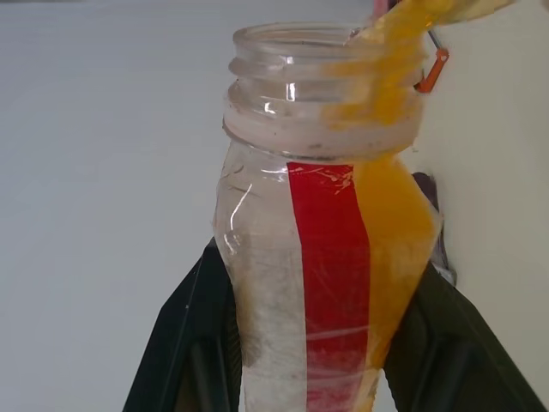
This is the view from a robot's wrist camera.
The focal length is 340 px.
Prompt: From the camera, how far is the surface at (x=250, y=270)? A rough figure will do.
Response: ~0.06 metres

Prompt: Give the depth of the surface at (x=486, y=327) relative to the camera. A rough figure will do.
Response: ~0.06 metres

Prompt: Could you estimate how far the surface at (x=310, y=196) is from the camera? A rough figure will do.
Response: ~0.06 metres

